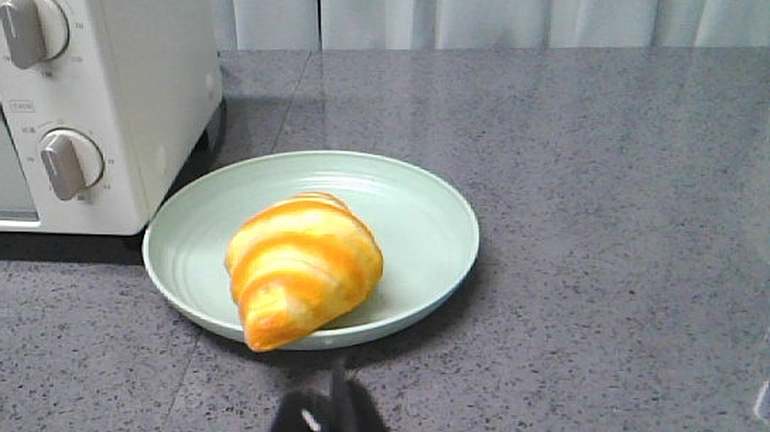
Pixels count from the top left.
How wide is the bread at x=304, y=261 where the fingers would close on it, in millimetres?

roughly 76 mm

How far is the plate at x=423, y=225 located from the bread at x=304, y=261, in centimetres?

roughly 13.5 cm

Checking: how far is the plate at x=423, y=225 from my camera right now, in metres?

roughly 0.440 m

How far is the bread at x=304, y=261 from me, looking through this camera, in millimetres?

roughly 329 mm

